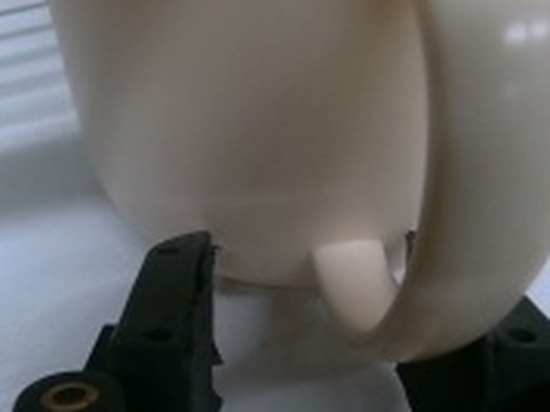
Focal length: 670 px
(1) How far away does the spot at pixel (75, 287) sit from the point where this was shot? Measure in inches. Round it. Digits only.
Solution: 5
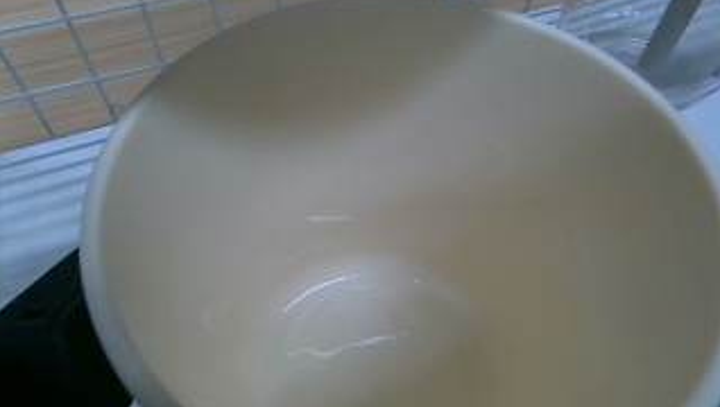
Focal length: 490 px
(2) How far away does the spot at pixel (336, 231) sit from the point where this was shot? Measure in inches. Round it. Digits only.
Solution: 5
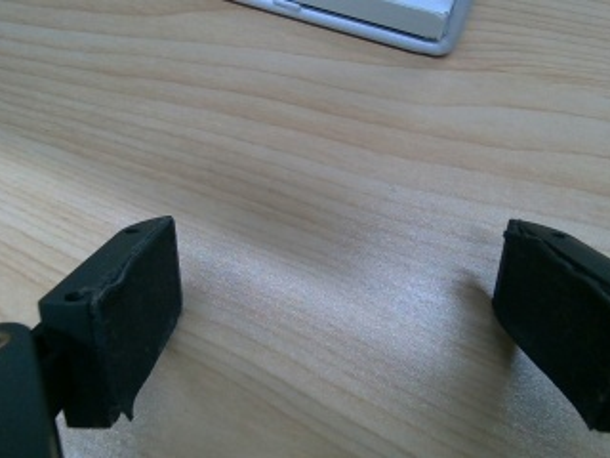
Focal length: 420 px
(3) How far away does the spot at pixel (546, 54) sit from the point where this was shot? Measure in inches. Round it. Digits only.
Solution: 6
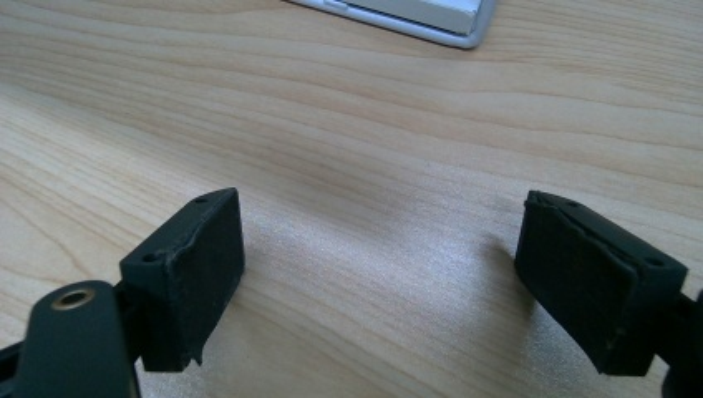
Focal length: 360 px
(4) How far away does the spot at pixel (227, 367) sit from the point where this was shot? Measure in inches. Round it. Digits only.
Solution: 4
